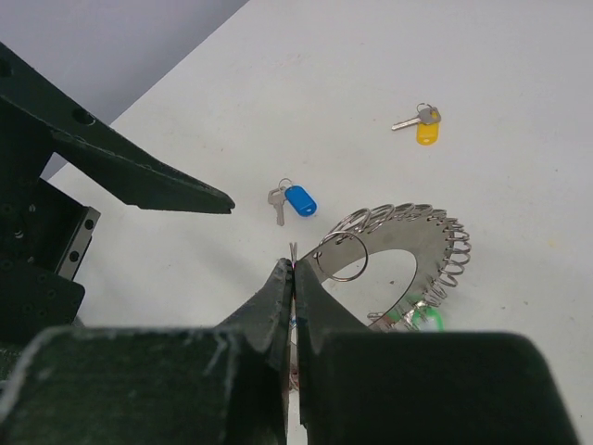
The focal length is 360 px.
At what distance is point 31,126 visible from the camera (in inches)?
6.24

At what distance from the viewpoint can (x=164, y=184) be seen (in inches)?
7.12

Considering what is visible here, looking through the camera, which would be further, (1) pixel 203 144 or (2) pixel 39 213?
(1) pixel 203 144

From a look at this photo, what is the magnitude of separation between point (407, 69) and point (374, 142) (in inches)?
5.00

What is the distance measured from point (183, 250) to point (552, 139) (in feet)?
1.305

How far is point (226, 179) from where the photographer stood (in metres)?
0.462

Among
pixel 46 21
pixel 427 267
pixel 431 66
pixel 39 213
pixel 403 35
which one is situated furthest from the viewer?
pixel 46 21

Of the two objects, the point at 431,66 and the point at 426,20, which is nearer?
the point at 431,66

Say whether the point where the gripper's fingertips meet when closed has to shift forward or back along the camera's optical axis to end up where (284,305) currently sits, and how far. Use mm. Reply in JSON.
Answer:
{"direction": "back", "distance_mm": 53}

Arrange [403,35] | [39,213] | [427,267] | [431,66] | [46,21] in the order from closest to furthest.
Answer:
[39,213]
[427,267]
[431,66]
[403,35]
[46,21]

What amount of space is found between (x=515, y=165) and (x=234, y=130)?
353 mm

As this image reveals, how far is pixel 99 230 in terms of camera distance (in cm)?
49.3

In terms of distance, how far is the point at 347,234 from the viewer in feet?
0.546

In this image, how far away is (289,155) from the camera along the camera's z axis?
446 millimetres

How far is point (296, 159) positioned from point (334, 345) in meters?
0.413

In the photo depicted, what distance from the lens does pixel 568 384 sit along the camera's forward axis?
236 mm

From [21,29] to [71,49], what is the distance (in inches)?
2.72

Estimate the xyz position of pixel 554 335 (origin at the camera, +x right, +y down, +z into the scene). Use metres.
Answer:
(0.182, 0.078, 0.253)

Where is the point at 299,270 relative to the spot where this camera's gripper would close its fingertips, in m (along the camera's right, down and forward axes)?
(0.002, -0.001, -0.020)

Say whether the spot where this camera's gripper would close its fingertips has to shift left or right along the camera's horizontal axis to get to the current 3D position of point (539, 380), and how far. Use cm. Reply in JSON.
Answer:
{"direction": "right", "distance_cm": 2.3}

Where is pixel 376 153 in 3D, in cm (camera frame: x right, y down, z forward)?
(8.7, -7.9, 40.0)

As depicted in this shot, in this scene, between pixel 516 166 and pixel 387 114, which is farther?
pixel 387 114

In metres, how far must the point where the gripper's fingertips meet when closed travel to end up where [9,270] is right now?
0.128

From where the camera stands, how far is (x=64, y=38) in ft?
1.964

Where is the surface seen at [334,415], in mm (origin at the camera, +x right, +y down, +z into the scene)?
(3, 17, 32)

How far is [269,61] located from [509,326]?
1.667 ft

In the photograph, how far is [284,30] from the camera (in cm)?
62.4
